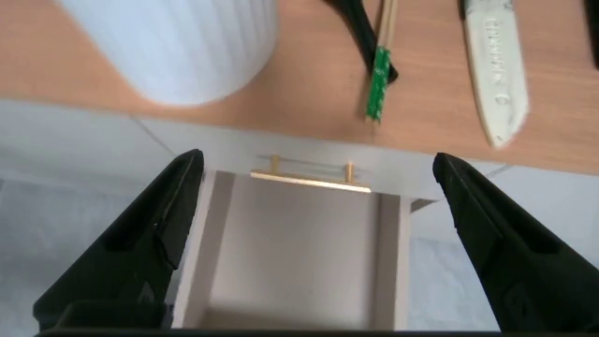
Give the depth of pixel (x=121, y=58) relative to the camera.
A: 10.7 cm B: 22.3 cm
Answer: B: 22.3 cm
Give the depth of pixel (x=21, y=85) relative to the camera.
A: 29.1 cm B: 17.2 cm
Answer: A: 29.1 cm
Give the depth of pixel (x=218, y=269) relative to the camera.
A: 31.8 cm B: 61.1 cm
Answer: B: 61.1 cm
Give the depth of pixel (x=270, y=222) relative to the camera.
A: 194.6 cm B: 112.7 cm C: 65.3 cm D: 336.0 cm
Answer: C: 65.3 cm
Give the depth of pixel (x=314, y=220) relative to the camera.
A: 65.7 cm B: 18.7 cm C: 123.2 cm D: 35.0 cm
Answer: A: 65.7 cm
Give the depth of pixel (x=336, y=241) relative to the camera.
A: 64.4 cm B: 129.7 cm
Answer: A: 64.4 cm
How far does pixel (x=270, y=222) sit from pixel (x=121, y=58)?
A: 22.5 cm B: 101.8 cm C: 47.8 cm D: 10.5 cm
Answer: C: 47.8 cm
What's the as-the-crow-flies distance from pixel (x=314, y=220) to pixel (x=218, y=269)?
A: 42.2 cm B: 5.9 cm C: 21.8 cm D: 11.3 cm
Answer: C: 21.8 cm
